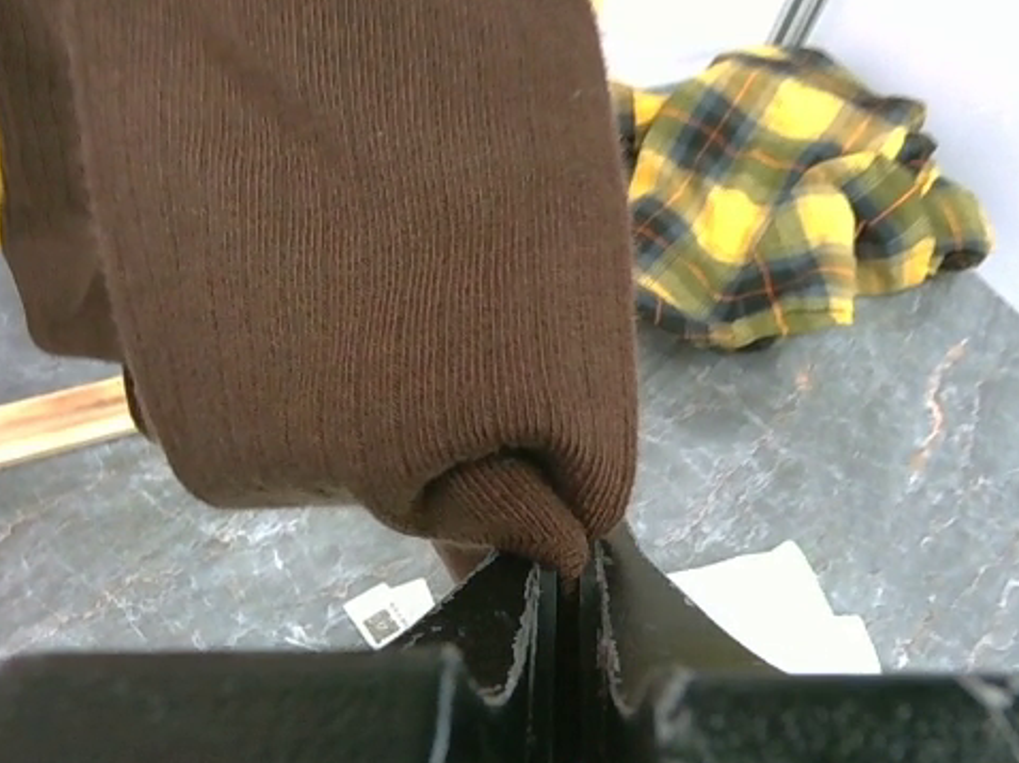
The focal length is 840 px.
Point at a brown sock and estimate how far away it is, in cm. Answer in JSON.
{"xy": [359, 195], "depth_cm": 10.0}
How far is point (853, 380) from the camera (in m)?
0.640
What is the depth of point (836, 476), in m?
0.579
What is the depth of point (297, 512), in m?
0.457
